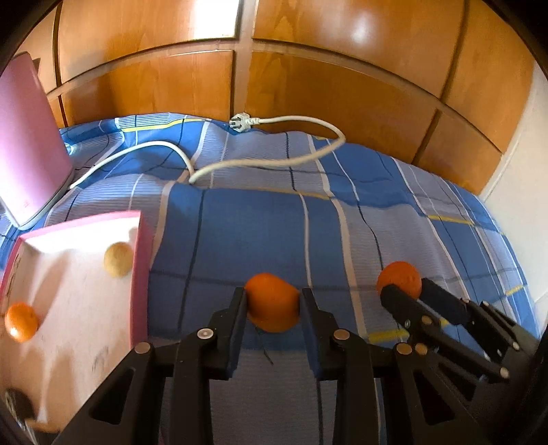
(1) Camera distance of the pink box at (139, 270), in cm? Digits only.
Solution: 12.2
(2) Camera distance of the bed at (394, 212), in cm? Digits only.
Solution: 23.3
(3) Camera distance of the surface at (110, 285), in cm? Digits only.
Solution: 12.8
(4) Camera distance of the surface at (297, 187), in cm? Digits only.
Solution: 23.5
